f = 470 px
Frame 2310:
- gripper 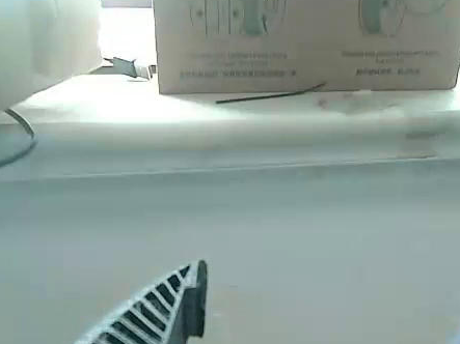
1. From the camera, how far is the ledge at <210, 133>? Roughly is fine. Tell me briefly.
Close to 23 centimeters.
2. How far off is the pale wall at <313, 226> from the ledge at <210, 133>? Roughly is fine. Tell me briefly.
Estimated: 10 centimeters.
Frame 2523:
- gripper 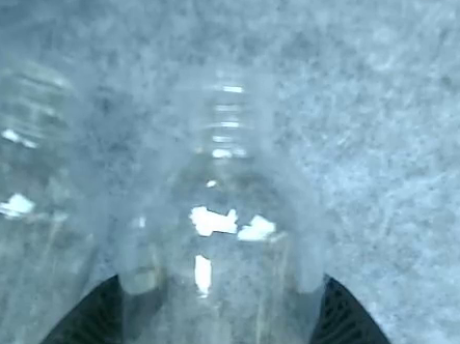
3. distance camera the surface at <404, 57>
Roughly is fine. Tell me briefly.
Depth: 10 centimeters.
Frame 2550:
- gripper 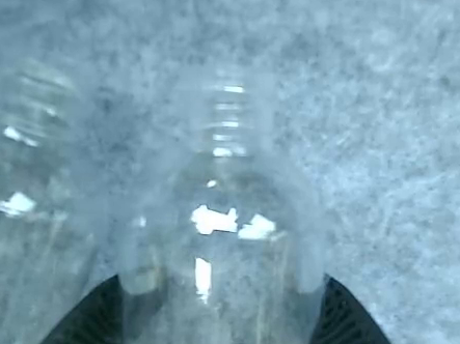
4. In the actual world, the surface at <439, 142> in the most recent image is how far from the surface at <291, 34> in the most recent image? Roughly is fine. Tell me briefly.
Around 4 centimeters.
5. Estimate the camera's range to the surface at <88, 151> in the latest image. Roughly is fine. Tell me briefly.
I'd say 11 centimeters.
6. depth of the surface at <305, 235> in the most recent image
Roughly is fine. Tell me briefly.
Depth: 11 centimeters.
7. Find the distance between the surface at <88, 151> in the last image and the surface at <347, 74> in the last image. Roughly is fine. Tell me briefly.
About 6 centimeters.
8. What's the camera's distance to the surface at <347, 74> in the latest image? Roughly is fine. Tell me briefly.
About 10 centimeters.
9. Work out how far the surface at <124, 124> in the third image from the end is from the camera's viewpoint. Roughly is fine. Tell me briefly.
Maybe 22 centimeters.
